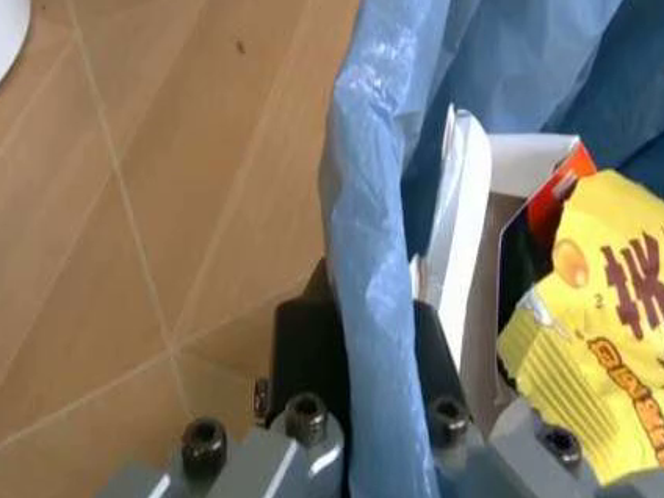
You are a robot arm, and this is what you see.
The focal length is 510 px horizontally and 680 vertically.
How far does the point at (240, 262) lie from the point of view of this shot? Around 53.9 cm
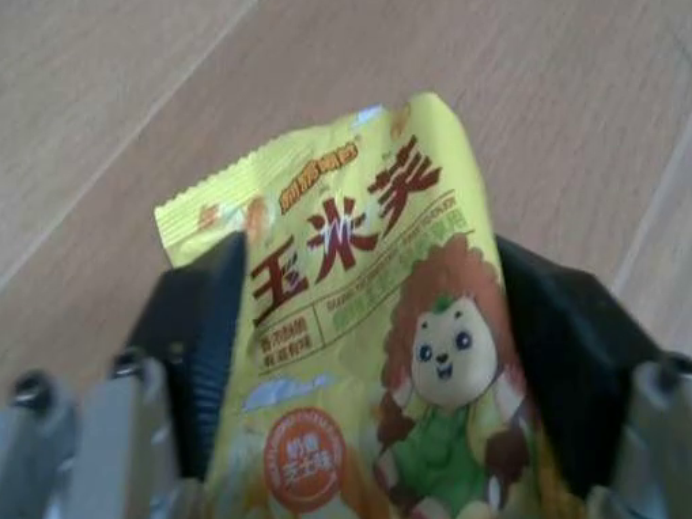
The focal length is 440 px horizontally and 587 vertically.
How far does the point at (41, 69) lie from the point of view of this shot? Around 15.4 cm
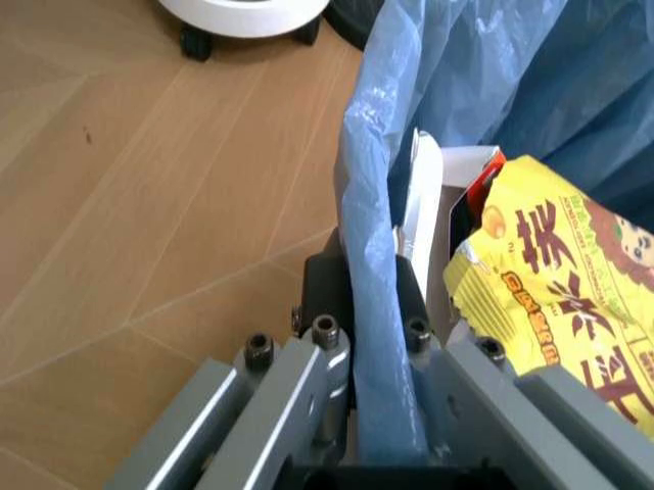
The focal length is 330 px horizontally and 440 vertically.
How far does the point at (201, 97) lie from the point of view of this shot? Around 62.3 cm
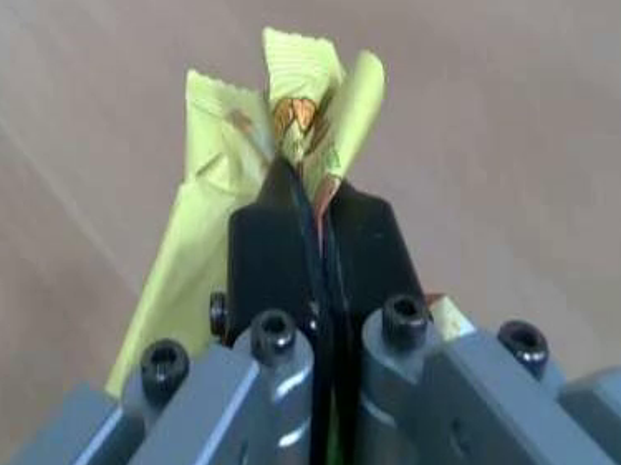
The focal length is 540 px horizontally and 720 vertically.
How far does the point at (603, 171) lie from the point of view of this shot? Around 34.1 cm
